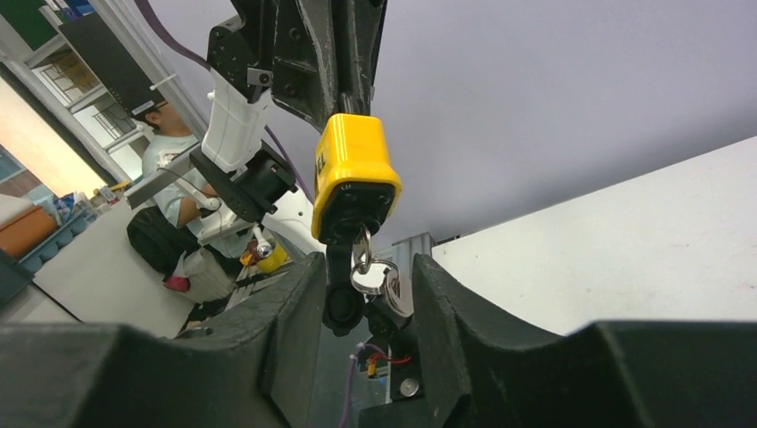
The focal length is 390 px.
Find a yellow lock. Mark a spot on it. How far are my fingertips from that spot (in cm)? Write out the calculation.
Where the fingertips would meet: at (367, 261), depth ≈ 14.9 cm
Yellow lock: at (358, 185), depth ≈ 13.6 cm
Ahead = object depth - fingertip depth = 13.6 - 14.9 = -1.3 cm
Right of the fingertips ≈ -0.3 cm
Down from the fingertips ≈ -2.8 cm
Distance = √(ahead² + right² + down²) = √((-1.3)² + (-0.3)² + (-2.8)²) = 3.1 cm
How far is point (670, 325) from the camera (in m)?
0.034
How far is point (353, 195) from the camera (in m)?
0.137
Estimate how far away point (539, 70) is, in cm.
67.0
